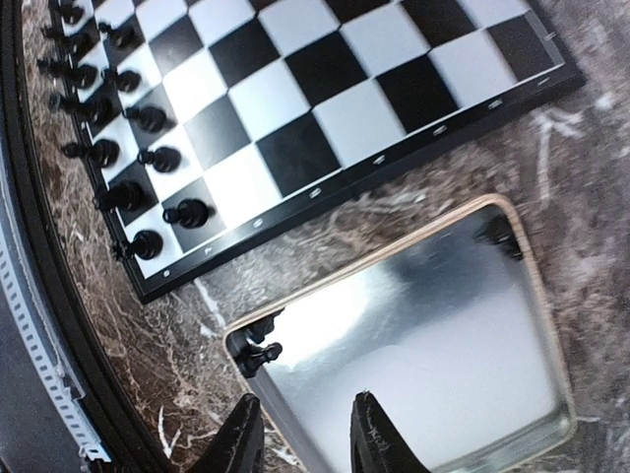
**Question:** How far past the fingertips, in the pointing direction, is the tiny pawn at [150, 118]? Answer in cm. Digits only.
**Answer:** 11.1

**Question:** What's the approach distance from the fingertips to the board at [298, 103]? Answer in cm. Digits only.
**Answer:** 10.2

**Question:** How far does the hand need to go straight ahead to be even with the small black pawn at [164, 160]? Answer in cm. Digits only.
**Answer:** 10.1

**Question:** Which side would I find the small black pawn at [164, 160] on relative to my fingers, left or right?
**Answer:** left

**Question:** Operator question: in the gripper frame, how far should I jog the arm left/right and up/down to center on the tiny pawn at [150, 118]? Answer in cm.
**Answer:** left 8.5 and up 7.5

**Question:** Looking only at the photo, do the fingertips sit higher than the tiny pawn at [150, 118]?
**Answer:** no

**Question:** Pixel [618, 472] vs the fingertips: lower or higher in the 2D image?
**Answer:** lower

